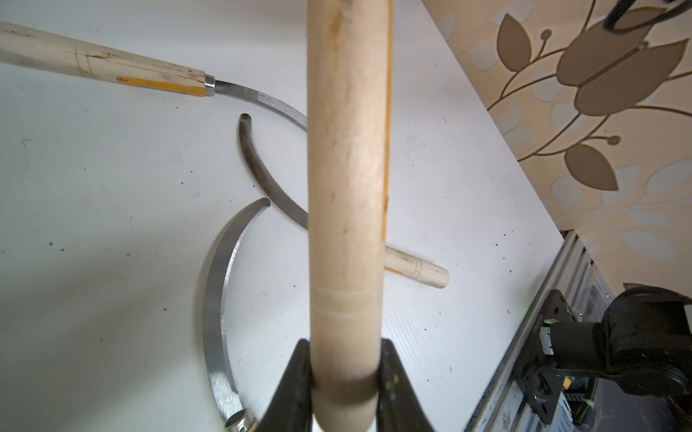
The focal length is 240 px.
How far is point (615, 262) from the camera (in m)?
0.51
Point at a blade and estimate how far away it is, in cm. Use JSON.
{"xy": [279, 197], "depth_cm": 23.7}
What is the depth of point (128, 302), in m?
0.16
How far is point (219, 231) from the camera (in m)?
0.20
